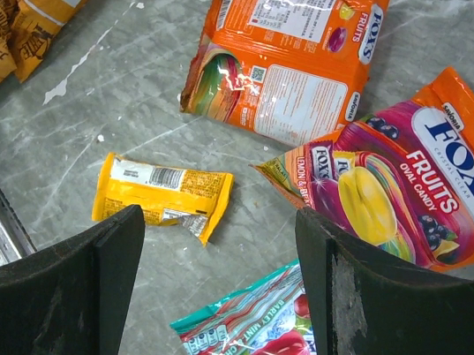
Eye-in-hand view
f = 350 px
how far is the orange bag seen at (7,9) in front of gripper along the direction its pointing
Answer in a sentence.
Depth-wise, along the approach, the orange bag seen at (7,9) lies in front of the fingers by 26.9 cm.

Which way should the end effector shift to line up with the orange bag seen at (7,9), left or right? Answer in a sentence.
In this image, the orange bag seen at (7,9) sits on the gripper's left.

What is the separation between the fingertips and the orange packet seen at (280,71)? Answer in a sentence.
The Euclidean distance from the gripper fingertips to the orange packet seen at (280,71) is 15.9 cm.

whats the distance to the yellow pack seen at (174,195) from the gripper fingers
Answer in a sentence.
Measured at the fingertips, my distance to the yellow pack seen at (174,195) is 15.7 cm.

